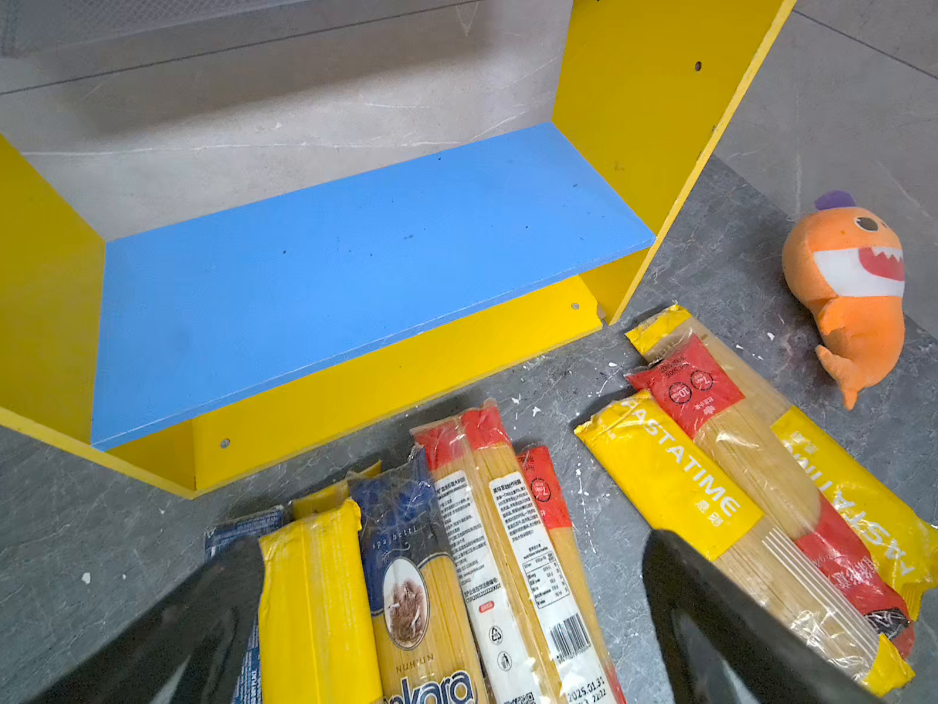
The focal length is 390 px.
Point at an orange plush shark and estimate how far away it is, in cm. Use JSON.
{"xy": [844, 270], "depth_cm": 44.1}
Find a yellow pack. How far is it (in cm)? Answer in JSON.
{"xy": [316, 626], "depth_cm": 29.1}
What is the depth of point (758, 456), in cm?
37.4
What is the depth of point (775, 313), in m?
0.507
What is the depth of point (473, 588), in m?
0.310
